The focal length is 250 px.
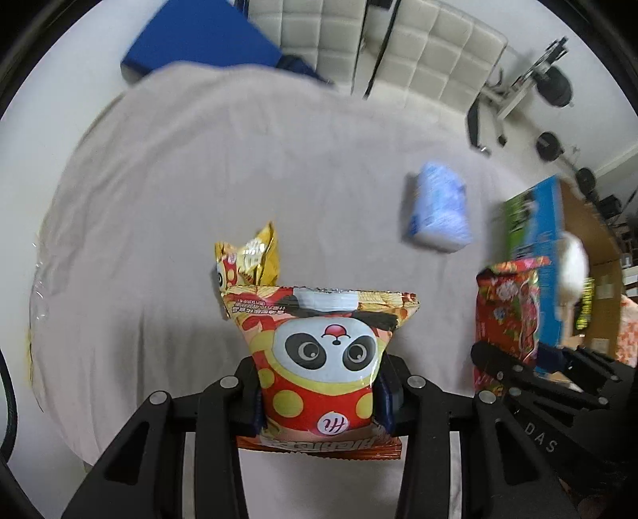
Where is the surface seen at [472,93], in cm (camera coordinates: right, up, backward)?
(56.1, 65.7, -59.4)

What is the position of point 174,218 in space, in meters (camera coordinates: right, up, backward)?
(-0.170, 0.060, -0.243)

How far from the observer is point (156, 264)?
0.765 feet

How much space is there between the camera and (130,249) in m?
0.231

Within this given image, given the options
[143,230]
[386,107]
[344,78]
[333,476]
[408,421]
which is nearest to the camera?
[408,421]

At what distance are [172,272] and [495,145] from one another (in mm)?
1906

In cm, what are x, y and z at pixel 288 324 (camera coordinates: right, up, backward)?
(-1.1, -1.8, -8.2)

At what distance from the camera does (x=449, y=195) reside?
0.244 m

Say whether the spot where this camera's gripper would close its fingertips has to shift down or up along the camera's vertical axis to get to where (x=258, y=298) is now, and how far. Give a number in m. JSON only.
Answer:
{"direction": "up", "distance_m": 0.024}

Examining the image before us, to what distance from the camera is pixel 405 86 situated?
68.2 cm

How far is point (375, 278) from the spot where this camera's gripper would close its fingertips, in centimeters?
13.9

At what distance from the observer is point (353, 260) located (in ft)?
0.837

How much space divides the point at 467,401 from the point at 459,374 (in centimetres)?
22.7

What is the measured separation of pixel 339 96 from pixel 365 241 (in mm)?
229

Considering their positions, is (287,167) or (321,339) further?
(287,167)

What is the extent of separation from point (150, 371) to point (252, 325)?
0.233 m

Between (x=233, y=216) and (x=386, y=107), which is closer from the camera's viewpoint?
(x=233, y=216)

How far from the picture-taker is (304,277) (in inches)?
9.75

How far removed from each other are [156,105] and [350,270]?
0.398m

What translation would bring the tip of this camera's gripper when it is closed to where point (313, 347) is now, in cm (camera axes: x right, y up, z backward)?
(-0.2, 1.0, 5.4)

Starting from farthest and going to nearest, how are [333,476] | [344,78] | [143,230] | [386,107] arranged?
[344,78]
[386,107]
[143,230]
[333,476]

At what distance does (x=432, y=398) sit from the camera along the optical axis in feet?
0.210

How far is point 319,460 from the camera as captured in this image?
0.213 meters

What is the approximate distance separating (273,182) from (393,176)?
0.145 metres

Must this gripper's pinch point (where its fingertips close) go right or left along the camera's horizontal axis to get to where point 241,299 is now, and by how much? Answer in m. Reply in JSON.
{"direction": "left", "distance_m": 0.031}

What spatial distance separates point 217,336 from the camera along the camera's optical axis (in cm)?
22.9
